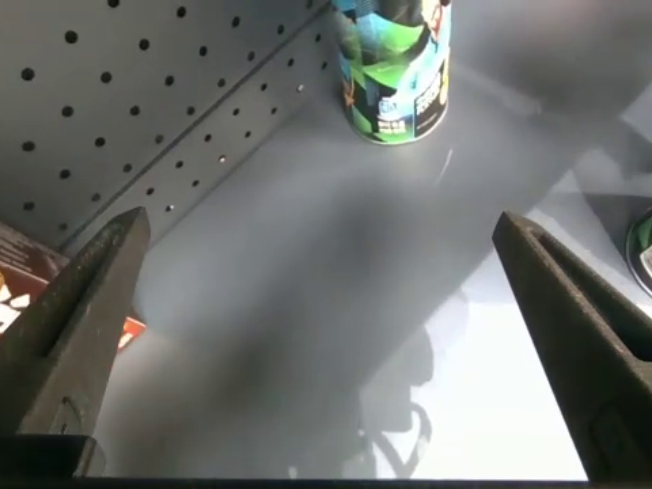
Estimate how far from the lens the spot at pixel 102,298 is. I need it in m. Just the number.
0.089
Estimate how far from the lens the spot at pixel 515,330 is. I need it in m. Just the number.
0.234
Estimate how far from the lens the spot at pixel 269,197 is. I need it in m. Just the number.
0.291
Estimate how far from the lens the spot at pixel 148,97 is. I need it in m. Just the number.
0.232
Estimate how far from the lens the spot at pixel 197,109 is. I need it in m. Just the number.
0.260
Estimate how far from the lens the spot at pixel 321,287 is. I need it in m. Just the number.
0.259
